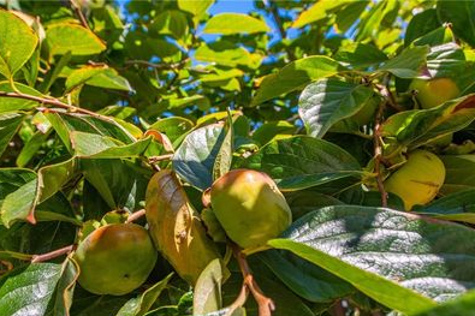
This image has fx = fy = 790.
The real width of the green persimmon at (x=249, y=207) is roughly 0.062 m.
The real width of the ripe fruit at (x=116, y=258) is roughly 0.064 m.
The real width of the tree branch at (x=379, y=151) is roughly 0.007 m.
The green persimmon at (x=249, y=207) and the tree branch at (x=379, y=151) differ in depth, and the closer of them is the green persimmon.
